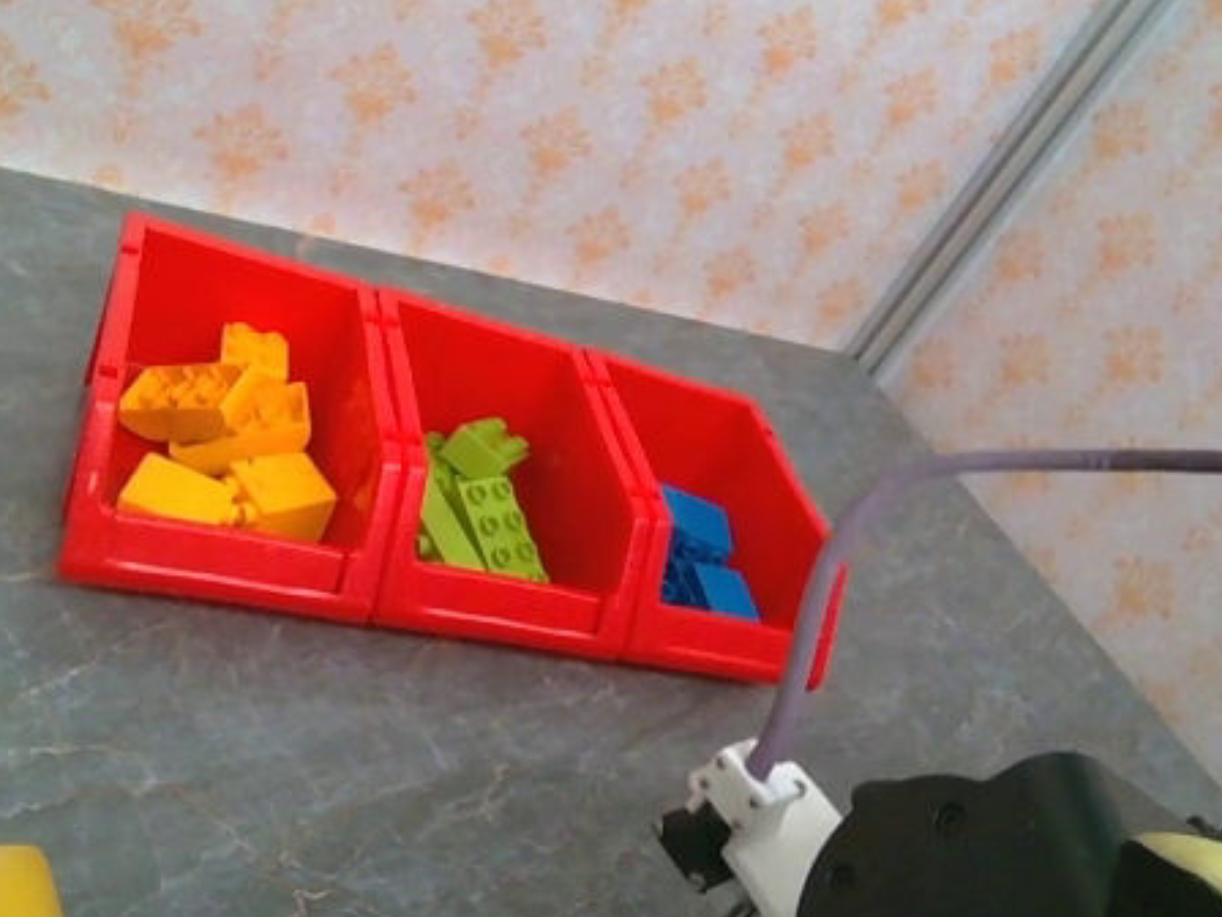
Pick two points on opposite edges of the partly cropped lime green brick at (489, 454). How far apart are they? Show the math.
Actual size ≈ 3.3 cm
Edge pixels: (460, 425), (507, 472)
Size in the image = √((507 - 460)² + (472 - 425)²) = 66 px
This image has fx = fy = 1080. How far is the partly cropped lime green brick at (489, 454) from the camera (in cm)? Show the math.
Distance = focal length · actual size / size in the image = 1080 · 3.3 / 66 = 54.0 cm
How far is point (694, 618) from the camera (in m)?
0.51
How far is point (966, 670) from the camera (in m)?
0.69
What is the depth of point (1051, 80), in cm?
90.4
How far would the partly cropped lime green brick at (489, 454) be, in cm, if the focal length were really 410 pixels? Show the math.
Distance = focal length · actual size / size in the image = 410 · 3.3 / 66 = 20.5 cm
